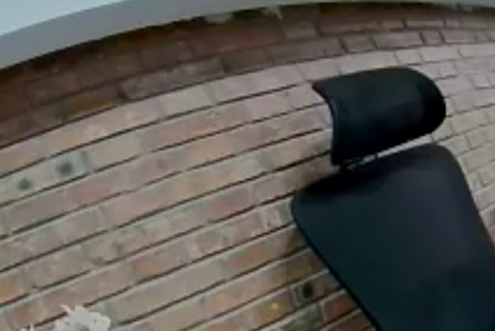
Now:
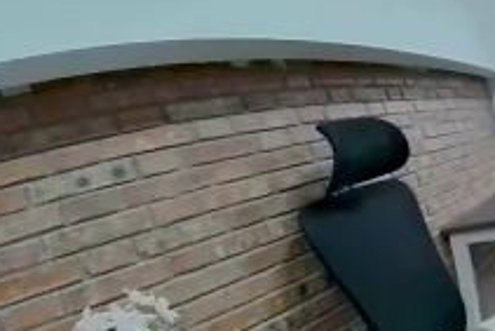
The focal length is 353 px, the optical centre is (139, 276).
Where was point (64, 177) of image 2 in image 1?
[5, 181]
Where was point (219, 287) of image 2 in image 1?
[193, 294]
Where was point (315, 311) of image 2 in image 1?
[324, 316]
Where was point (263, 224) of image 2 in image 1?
[253, 212]
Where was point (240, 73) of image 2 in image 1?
[220, 30]
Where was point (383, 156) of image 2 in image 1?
[410, 117]
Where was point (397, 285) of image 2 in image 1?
[427, 286]
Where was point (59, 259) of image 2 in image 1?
[2, 273]
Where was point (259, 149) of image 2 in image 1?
[246, 119]
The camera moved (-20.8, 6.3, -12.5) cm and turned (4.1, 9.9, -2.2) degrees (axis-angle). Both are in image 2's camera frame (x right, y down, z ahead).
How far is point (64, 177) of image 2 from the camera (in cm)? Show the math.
Same point in image 1: (5, 181)
Lens distortion: too large to triangulate
Depth by eye ≈ 74.8 cm
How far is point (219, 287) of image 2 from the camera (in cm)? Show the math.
Same point in image 1: (193, 294)
Lens distortion: small
With the camera's turn undone = (193, 294) rotated by (-4.1, -9.9, 2.2) degrees = (131, 320)
Disparity in x = 131 − 219 = -88 px
Pixels from centre = 131 − 139 = -8 px
Depth = (focal length × move right − pixels from centre × move ahead) / disparity = (353 × (-20.8) − (-8) × (-12.5)) / (-88) = (-7342.4 − 100) / (-88) = -7442.4 / (-88) = 84.6 cm
